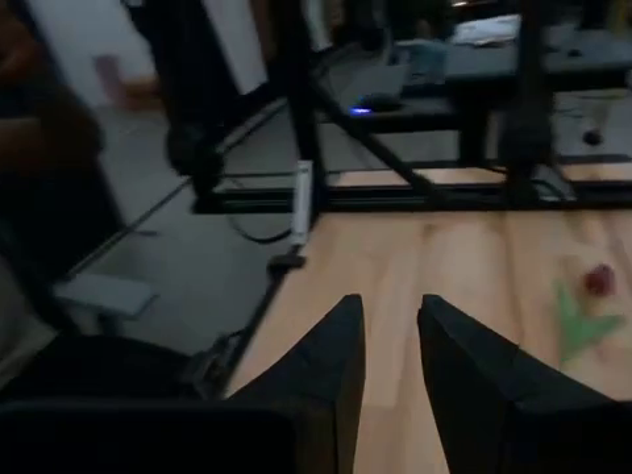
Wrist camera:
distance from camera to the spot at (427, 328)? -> 9.3 cm
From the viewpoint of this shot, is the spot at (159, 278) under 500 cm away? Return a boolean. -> true
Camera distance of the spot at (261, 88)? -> 401.3 cm
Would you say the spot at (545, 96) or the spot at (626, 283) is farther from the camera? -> the spot at (545, 96)
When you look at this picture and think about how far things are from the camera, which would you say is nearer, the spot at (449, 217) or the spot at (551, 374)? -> the spot at (551, 374)
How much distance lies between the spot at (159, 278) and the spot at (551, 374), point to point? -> 238.0 cm
